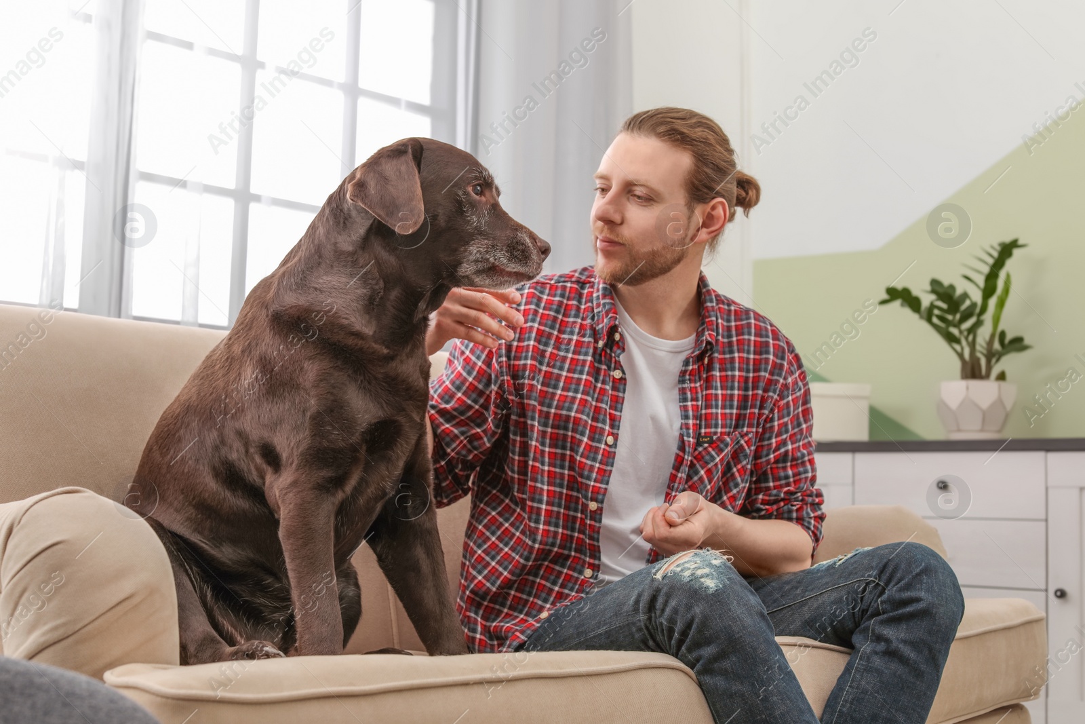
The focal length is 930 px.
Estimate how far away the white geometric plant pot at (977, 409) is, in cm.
294.3
